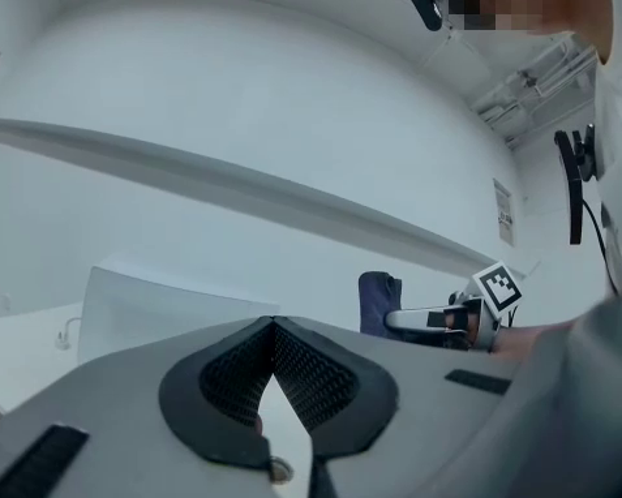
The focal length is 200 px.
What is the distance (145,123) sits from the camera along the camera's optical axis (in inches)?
23.22

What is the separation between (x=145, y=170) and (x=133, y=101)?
38.4 centimetres

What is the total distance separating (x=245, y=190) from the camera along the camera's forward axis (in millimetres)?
907

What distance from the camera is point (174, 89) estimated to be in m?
0.638

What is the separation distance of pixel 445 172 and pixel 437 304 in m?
0.879

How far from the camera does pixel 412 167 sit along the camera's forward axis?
1.078m

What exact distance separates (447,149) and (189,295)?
5.783ft

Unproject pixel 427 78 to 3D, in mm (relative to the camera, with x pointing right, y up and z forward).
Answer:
(1161, 1490, 1341)

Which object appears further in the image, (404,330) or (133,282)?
(133,282)

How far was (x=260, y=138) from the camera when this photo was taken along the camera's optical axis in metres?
0.776

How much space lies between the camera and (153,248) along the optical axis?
745mm

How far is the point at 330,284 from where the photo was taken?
1028 mm

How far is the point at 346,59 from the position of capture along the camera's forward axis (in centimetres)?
102.4

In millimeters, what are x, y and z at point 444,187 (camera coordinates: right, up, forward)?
(882, 372, 1167)

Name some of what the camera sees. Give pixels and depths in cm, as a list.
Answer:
- microwave (159, 305): 32.8 cm

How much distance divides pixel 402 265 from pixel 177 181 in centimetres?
134.6

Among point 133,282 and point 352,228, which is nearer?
point 133,282

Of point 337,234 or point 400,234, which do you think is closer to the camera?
point 337,234
